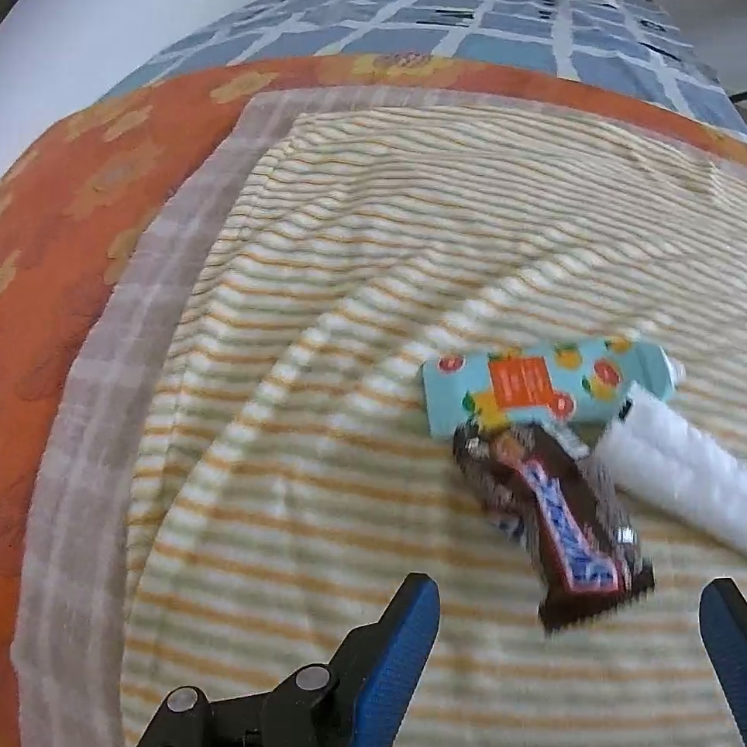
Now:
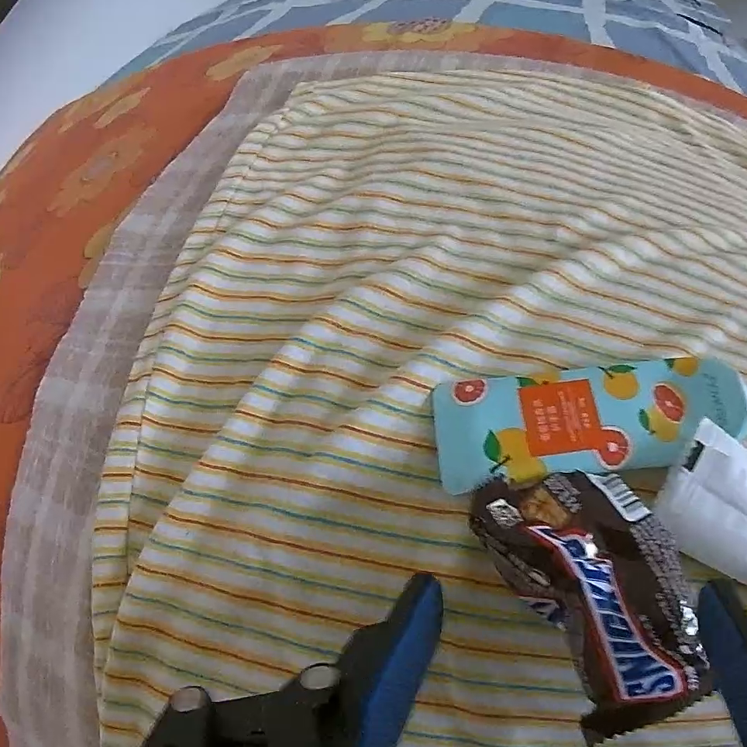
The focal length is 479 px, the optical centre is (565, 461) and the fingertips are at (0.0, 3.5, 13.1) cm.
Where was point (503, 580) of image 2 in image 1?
[477, 503]
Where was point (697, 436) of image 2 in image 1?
[627, 396]
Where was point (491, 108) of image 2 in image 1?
[466, 140]
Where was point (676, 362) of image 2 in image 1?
[612, 343]
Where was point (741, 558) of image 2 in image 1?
[667, 491]
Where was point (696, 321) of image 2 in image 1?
[632, 315]
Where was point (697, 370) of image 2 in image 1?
[629, 349]
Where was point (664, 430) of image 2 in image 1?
[602, 393]
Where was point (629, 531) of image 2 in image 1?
[574, 464]
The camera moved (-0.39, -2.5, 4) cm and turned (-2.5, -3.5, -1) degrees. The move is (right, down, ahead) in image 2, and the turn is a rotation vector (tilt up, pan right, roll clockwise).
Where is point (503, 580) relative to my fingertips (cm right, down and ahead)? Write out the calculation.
Same point in image 1: (477, 503)
Lens distortion: small
Without the rotation = (477, 503) rotated by (2.5, 3.5, 1) degrees = (507, 480)
Shift in y = 480 - 580 = -100 px
Pixels from centre = 480 - 461 = 19 px
Depth = (focal length × move down - pixels from centre × move ahead) / shift = (479 × (-2.5) - 19 × 4) / (-100) = (-1197.5 - 76) / (-100) = -1273.5 / (-100) = 12.7 cm
Right of the camera = (x - centre x) × depth / focal length = (503 - 565) × 12.7 / 479 = -1.6 cm
Down from the camera = (y - centre y) × depth / focal length = (580 - 461) × 12.7 / 479 = 3.2 cm
From the fingertips = (right, down, depth) - fingertips = (-1.6, 3.2, 12.7) - (0.0, 3.5, 13.1) = (-1.6, -0.3, -0.4) cm
Would closing now pinch that exact spot? yes
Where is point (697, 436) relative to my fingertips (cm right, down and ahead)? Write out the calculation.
Same point in image 1: (627, 396)
Lens distortion: small
Without the rotation = (627, 396) rotated by (2.5, 3.5, 1) degrees = (659, 375)
Shift in y = 375 - 436 = -61 px
Pixels from centre = 375 - 461 = -86 px
Depth = (focal length × move down - pixels from centre × move ahead) / shift = (479 × (-2.5) - (-86) × 4) / (-61) = (-1197.5 - (-344)) / (-61) = -853.5 / (-61) = 14.0 cm
Right of the camera = (x - centre x) × depth / focal length = (697 - 565) × 14.0 / 479 = 3.9 cm
Down from the camera = (y - centre y) × depth / focal length = (436 - 461) × 14.0 / 479 = -0.7 cm
From the fingertips = (right, down, depth) - fingertips = (3.9, -0.7, 14.0) - (0.0, 3.5, 13.1) = (3.9, -4.2, 0.9) cm
Would closing now pinch that exact spot? no
